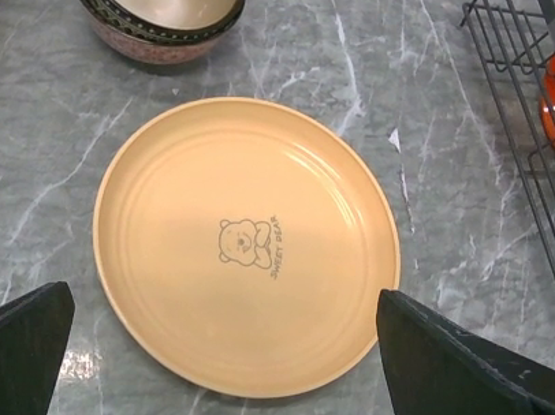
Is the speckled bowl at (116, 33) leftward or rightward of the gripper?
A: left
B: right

A

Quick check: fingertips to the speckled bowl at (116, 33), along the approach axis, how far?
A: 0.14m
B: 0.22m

B

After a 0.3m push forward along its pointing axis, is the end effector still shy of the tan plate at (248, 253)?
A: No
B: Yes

A

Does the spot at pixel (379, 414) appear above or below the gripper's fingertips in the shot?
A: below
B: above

A

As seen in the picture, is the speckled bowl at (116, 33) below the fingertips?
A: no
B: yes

A

